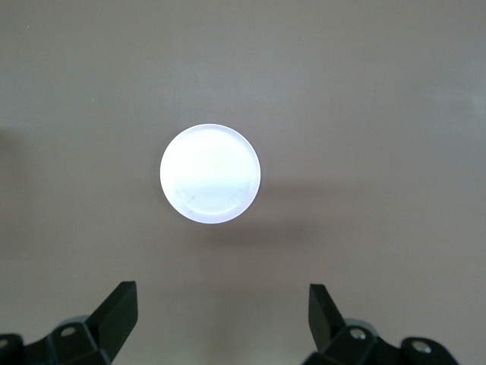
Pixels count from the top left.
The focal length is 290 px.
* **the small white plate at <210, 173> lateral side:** left
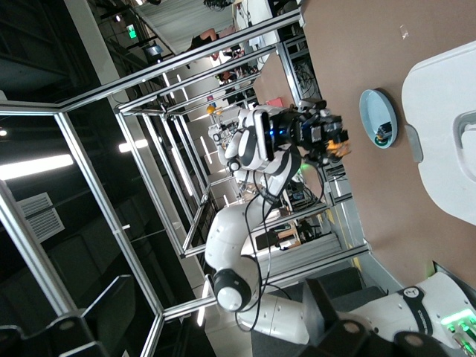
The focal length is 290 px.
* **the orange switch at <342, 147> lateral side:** right
